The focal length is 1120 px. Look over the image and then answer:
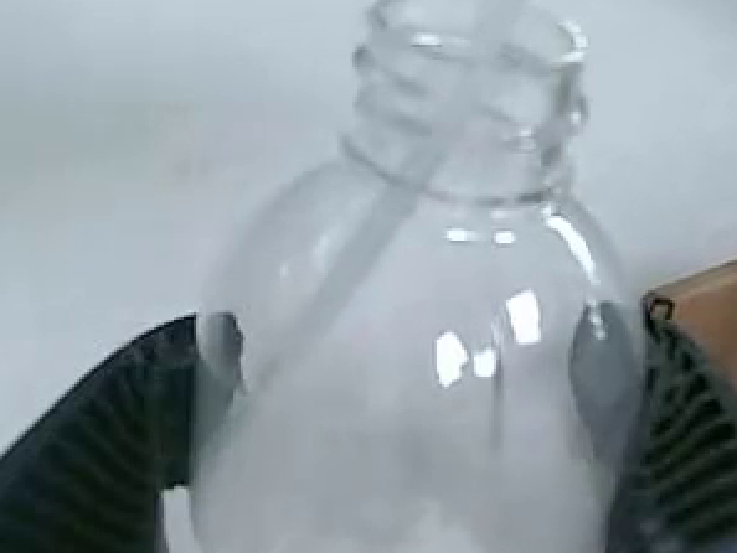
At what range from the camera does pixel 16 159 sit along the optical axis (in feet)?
0.94

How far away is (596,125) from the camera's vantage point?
32.9 centimetres

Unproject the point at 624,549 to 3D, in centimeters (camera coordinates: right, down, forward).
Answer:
(2.2, 2.3, 9.7)

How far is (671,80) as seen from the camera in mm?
352

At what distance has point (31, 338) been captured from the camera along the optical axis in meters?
0.25

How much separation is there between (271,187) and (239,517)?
0.17 meters

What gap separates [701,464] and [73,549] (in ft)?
0.18

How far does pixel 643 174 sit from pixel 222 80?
0.12m

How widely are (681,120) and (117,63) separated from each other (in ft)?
0.56

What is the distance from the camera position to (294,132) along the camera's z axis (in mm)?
307

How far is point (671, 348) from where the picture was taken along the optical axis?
0.12 m

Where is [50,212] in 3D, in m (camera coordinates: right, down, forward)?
(-0.077, -0.016, 0.274)

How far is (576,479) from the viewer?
0.404 feet

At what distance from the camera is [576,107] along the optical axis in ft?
1.06

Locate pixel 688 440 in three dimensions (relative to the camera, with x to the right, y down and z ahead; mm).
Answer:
(30, 16, 107)

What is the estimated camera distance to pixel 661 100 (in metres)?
0.34
